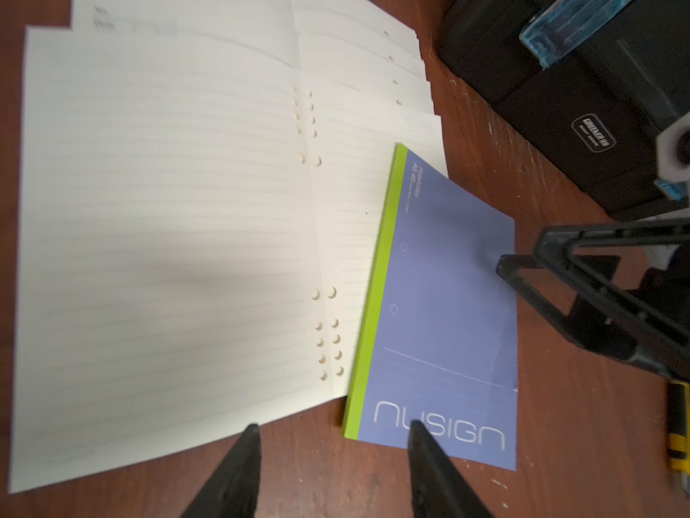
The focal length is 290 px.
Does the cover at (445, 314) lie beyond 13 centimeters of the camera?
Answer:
yep
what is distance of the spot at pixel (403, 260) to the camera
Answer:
23 centimeters
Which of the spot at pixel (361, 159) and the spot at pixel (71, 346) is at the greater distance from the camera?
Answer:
the spot at pixel (361, 159)
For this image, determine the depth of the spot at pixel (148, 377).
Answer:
14 centimeters
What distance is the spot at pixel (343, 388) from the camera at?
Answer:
19 centimeters
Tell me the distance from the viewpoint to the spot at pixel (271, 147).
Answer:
20 centimeters
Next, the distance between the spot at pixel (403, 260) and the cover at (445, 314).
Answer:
6 centimeters
